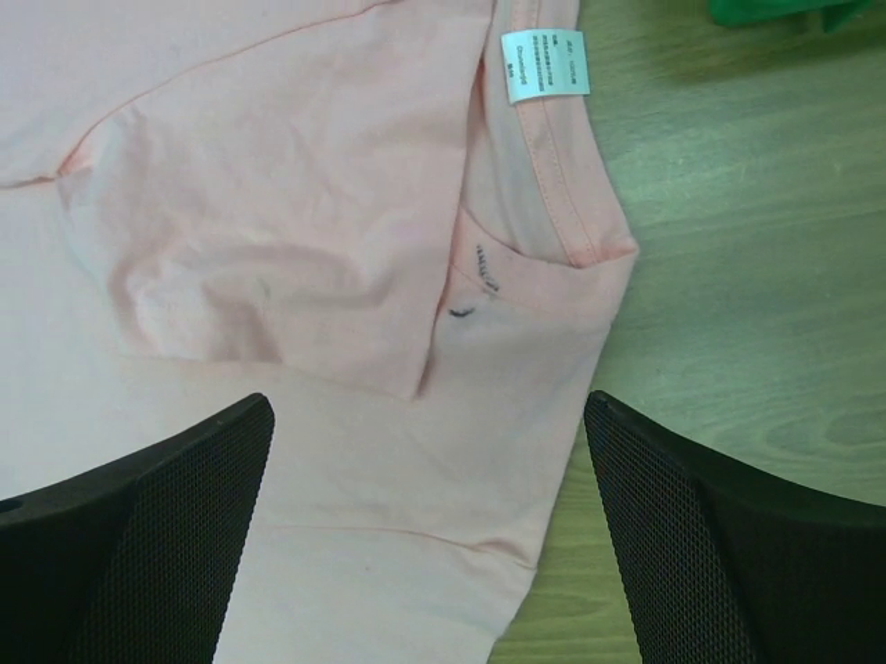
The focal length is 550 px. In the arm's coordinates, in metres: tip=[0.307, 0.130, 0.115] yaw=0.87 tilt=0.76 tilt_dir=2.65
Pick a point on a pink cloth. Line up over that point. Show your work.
Pink cloth: pixel (324, 201)
Spot straight below the gripper: (476, 350)
Offset right in the picture: about -0.069 m
Offset up in the picture: about 0.068 m
Picture right, in the arm's axes = (cos(yaw), sin(yaw)) = (cos(0.87), sin(0.87)) = (0.645, 0.764)
Picture up, in the arm's axes = (-sin(yaw), cos(yaw)) = (-0.764, 0.645)
Move = offset right * picture right + offset up * picture up = -0.069 * (0.645, 0.764) + 0.068 * (-0.764, 0.645) = (-0.096, -0.009) m
New position = tip + move = (0.307, 0.130) + (-0.096, -0.009) = (0.211, 0.121) m
Distance to move = sqrt((-0.096)^2 + (-0.009)^2) = 0.096 m
Already lined up (within 0.02 m)? 0.096 >= 0.02, so no
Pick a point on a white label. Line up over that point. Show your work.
White label: pixel (546, 61)
Spot straight below the gripper: (476, 350)
Offset right in the picture: about 0.030 m
Offset up in the picture: about 0.118 m
Picture right, in the arm's axes = (cos(yaw), sin(yaw)) = (cos(0.87), sin(0.87)) = (0.645, 0.764)
Picture up, in the arm's axes = (-sin(yaw), cos(yaw)) = (-0.764, 0.645)
Move = offset right * picture right + offset up * picture up = 0.030 * (0.645, 0.764) + 0.118 * (-0.764, 0.645) = (-0.071, 0.099) m
New position = tip + move = (0.307, 0.130) + (-0.071, 0.099) = (0.236, 0.229) m
Distance to move = sqrt((-0.071)^2 + 0.099^2) = 0.122 m
Already lined up (within 0.02 m)? 0.122 >= 0.02, so no
